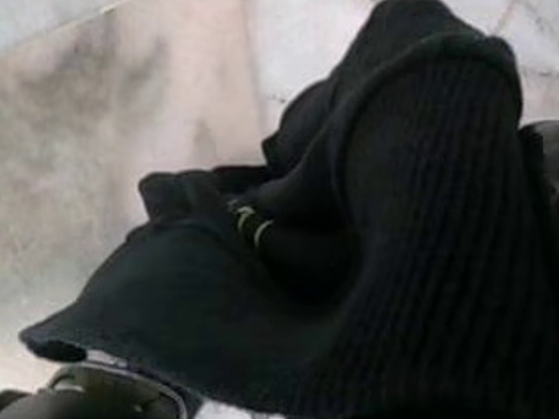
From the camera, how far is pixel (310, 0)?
About 25.3 in.
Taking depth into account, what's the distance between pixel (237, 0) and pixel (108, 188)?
I'd say 7.8 in.
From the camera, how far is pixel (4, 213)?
25.2 in from the camera.
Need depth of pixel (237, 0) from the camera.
The depth is 25.2 in.
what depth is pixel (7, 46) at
Maybe 25.2 in.
